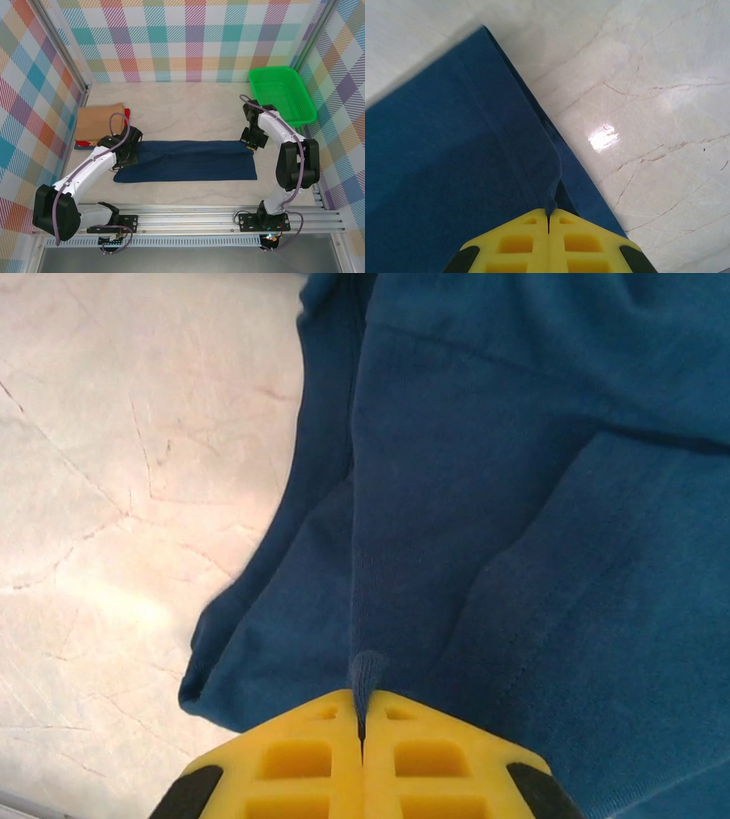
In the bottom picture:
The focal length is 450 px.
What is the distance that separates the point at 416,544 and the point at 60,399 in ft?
0.516

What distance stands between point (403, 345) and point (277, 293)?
0.051 meters

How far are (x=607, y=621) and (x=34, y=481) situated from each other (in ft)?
0.768

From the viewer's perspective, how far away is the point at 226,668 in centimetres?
17.2

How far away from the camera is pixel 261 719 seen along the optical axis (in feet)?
0.565

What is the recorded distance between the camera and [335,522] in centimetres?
17.7

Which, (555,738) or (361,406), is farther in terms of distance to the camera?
(361,406)

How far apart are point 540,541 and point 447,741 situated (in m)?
0.113

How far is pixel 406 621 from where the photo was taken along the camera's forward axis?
167mm

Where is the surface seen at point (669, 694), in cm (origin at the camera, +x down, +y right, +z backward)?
(5.0, 10.2, -15.1)

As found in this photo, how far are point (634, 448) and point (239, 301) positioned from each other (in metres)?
0.157

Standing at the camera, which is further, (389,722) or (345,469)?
(345,469)

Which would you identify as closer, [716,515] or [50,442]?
[716,515]

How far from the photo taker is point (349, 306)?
0.556 ft

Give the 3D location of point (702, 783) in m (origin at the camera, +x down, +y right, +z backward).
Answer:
(0.085, 0.120, -0.160)

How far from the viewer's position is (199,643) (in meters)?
0.184

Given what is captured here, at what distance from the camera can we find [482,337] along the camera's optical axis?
166 mm

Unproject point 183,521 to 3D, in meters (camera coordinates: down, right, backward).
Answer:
(-0.010, -0.074, -0.185)

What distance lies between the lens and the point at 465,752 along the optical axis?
6.7 centimetres

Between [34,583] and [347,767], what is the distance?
0.646 feet

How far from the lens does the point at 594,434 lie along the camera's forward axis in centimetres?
16.7

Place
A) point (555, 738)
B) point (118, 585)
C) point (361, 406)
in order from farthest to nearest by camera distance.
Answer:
point (118, 585)
point (361, 406)
point (555, 738)

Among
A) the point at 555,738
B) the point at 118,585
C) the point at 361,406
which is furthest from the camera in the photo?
the point at 118,585
